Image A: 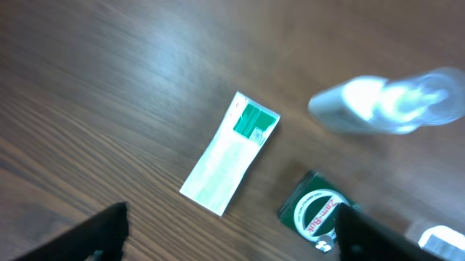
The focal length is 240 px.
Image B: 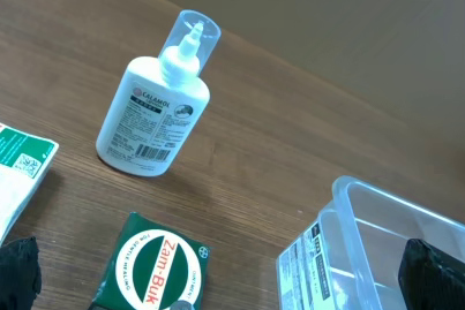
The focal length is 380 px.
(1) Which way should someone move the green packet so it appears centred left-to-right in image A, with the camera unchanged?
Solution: left
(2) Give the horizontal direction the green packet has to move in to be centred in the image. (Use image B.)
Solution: right
